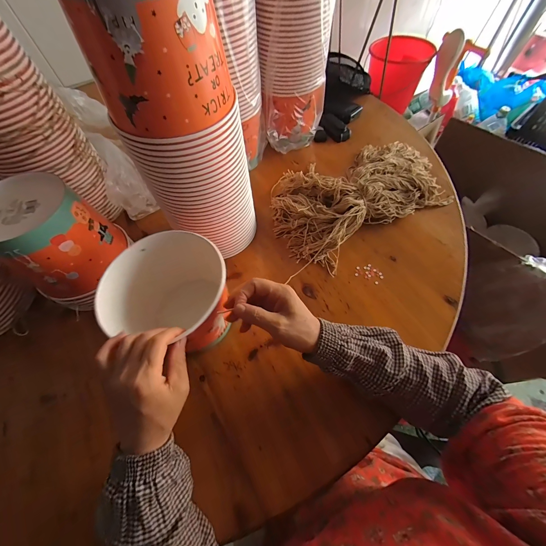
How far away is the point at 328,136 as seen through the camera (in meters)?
0.672

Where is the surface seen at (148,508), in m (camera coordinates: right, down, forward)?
(-0.119, 0.225, 0.234)

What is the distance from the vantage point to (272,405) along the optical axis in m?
0.358

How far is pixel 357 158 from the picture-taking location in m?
0.617

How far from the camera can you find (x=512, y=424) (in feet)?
0.821

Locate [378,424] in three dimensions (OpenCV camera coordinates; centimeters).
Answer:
(14.5, 20.8, 33.6)

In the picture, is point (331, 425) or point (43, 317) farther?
point (43, 317)

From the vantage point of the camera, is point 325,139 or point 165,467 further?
point 325,139

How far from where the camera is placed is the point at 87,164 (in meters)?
0.469

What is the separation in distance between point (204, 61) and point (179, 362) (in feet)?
1.042

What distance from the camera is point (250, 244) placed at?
0.513m

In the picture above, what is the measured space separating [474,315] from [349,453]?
560mm

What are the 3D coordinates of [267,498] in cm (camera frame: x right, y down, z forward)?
(-0.7, 28.3, 30.6)

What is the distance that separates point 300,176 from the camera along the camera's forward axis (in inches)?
19.82

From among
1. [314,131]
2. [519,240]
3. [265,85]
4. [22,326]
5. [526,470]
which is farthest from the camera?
[519,240]

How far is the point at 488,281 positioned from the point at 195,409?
701 mm

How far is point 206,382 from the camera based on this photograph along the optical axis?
0.379 meters

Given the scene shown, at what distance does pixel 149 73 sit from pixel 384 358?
39.0 cm

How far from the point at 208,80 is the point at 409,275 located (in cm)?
43.2

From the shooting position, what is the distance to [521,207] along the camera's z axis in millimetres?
878

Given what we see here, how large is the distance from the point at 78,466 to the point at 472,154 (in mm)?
1284

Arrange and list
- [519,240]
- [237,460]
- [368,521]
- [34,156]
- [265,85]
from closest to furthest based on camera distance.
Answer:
[368,521]
[237,460]
[34,156]
[265,85]
[519,240]

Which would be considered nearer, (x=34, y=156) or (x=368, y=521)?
(x=368, y=521)
